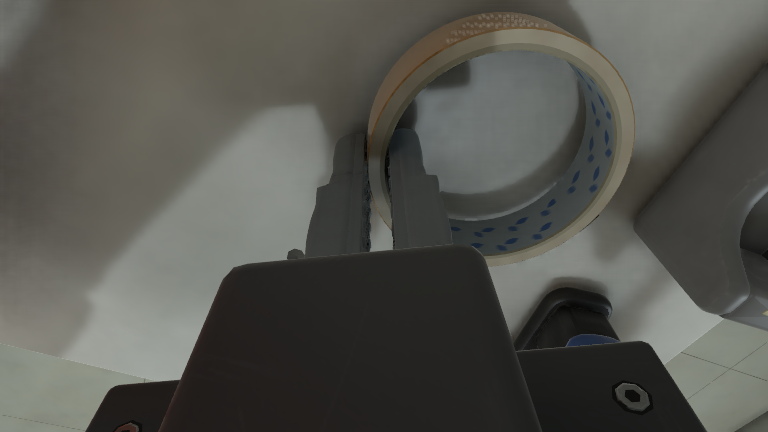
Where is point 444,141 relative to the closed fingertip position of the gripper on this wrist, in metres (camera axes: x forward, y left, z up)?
(0.009, -0.027, 0.005)

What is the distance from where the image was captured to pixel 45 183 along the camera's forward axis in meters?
0.183

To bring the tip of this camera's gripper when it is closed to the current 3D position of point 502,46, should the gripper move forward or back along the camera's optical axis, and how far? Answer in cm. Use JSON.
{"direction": "back", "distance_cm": 4.2}

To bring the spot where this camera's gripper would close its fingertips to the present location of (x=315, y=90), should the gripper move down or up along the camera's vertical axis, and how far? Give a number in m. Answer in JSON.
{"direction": "up", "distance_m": 0.022}

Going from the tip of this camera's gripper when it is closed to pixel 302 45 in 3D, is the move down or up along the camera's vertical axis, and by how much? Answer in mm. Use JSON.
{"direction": "up", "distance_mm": 36}

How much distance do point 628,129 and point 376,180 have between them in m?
0.083

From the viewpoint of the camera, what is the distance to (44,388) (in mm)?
1459

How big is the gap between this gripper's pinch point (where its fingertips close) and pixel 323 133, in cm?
2.4

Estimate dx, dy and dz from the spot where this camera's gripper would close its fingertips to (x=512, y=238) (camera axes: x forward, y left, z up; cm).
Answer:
(0.7, -5.3, -3.4)

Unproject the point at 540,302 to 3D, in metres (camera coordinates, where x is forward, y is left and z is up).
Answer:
(0.226, -0.081, -0.045)

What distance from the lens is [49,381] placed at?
1.438 meters

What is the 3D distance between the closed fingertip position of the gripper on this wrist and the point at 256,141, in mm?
50

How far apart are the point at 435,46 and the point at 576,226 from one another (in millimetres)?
84

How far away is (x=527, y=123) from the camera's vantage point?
0.172 metres

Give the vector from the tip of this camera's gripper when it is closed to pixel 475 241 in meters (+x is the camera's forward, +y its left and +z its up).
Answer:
(0.008, -0.039, -0.035)

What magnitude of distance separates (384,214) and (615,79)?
0.084 m

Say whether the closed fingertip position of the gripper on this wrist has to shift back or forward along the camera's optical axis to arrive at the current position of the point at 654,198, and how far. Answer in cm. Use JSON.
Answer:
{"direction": "forward", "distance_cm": 2.4}

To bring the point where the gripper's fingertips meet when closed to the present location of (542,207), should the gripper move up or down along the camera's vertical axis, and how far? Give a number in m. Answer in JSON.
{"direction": "down", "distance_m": 0.021}

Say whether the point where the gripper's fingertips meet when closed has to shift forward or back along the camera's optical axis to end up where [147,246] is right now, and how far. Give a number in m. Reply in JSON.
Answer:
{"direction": "forward", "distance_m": 0.036}

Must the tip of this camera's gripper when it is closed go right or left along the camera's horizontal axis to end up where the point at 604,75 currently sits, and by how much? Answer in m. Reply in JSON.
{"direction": "right", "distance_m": 0.068}
